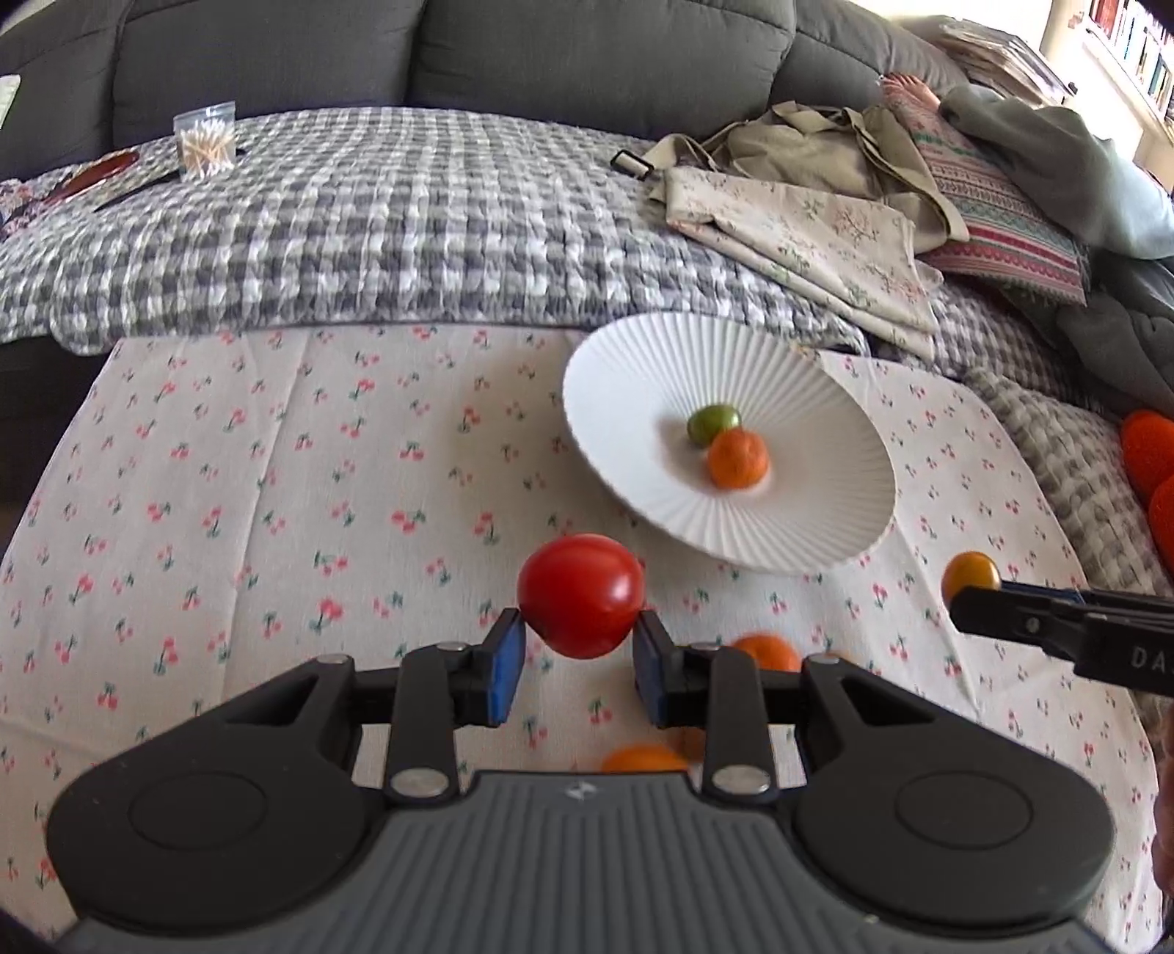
Say someone nudges the striped cushion at pixel column 1012, row 246 straight toward the middle of the picture. Would it slide left or right?
(a) left
(b) right
Answer: a
Would the orange tomato at pixel column 735, row 459 lead if the red tomato at pixel column 580, row 588 and the orange tomato at pixel column 735, row 459 got reeled in toward the camera together?
(a) no
(b) yes
Answer: a
